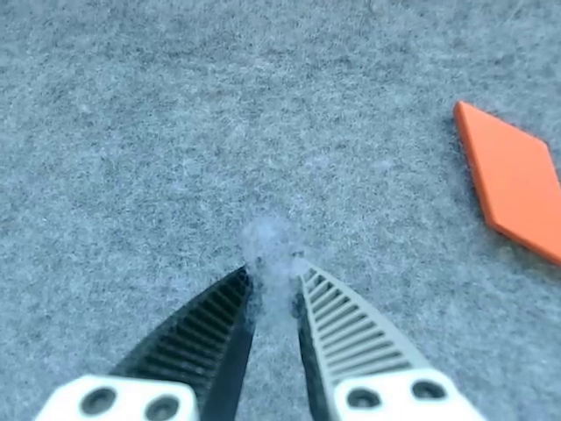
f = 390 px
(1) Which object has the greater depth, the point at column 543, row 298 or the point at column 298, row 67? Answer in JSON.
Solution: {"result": "point at column 298, row 67"}
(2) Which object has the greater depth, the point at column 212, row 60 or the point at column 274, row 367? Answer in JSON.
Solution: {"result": "point at column 212, row 60"}
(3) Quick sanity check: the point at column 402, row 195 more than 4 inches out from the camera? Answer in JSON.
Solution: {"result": true}
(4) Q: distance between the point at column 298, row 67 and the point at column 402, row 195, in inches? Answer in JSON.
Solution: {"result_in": 2.9}
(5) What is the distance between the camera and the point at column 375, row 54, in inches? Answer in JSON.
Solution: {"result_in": 6.7}
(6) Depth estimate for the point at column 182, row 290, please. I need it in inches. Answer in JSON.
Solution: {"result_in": 6.7}
